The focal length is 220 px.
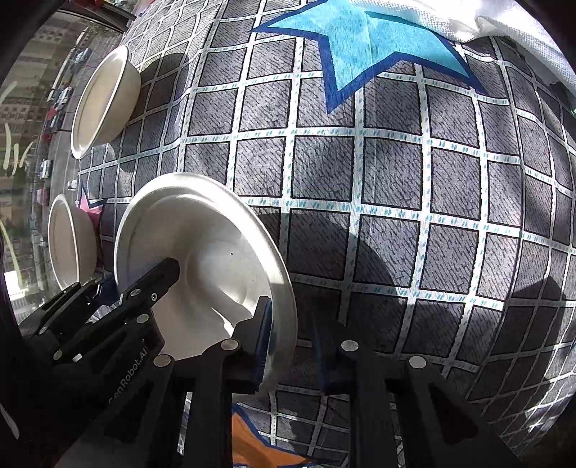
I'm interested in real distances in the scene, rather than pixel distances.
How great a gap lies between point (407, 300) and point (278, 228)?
73 mm

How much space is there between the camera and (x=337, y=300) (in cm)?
10.4

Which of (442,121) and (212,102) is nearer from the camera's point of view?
(442,121)

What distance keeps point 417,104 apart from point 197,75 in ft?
0.470

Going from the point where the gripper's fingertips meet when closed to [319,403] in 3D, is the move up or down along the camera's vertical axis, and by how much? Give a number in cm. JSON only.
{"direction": "down", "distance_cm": 6.4}

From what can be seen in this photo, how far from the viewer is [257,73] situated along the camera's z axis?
0.103m

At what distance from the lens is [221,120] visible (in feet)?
0.369

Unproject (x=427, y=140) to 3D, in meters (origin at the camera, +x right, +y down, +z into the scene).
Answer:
(0.066, -0.050, 0.083)

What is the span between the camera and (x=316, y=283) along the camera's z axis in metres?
0.106

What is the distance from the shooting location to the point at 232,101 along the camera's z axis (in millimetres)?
109

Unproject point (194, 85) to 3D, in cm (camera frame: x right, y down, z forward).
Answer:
(-6.7, -11.2, 11.6)

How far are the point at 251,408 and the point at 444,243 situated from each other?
16.3cm

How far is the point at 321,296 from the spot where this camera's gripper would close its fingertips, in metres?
0.029

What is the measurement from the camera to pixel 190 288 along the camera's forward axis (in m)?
0.139

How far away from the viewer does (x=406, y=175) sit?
0.088 meters

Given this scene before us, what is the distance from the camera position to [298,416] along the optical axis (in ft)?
0.387

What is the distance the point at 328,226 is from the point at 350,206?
0.014 metres

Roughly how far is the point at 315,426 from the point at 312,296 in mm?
102

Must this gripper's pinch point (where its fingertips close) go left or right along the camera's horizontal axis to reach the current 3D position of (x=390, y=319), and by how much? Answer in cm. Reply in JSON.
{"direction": "right", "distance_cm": 4.8}

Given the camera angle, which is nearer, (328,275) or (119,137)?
(328,275)

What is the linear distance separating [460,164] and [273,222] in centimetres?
9.9

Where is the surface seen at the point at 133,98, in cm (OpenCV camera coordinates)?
(-14.4, -13.5, 13.2)

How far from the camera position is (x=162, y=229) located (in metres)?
0.122

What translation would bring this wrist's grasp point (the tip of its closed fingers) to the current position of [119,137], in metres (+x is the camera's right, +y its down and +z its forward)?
(-0.162, -0.137, 0.016)

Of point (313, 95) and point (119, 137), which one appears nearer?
point (313, 95)
